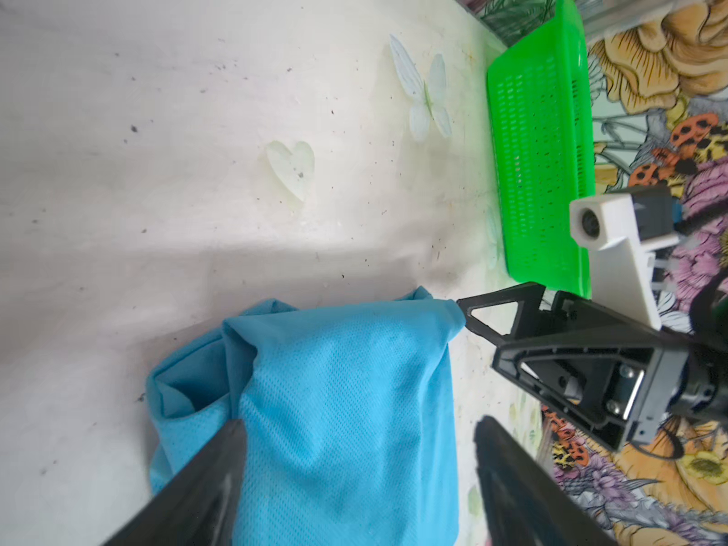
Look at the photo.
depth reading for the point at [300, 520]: 12.9cm
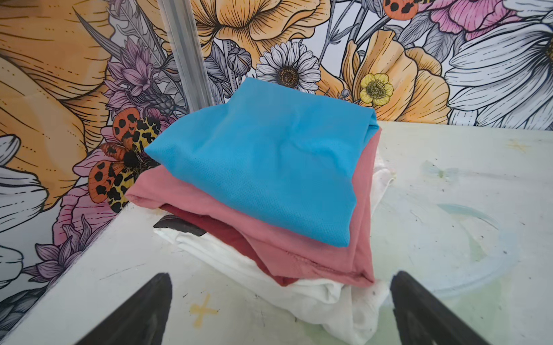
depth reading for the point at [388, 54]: 37.0cm
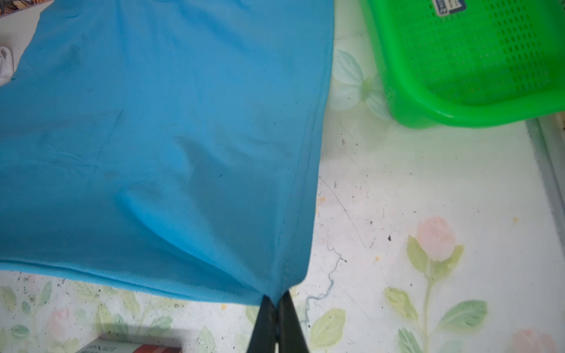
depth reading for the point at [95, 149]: 28.7cm
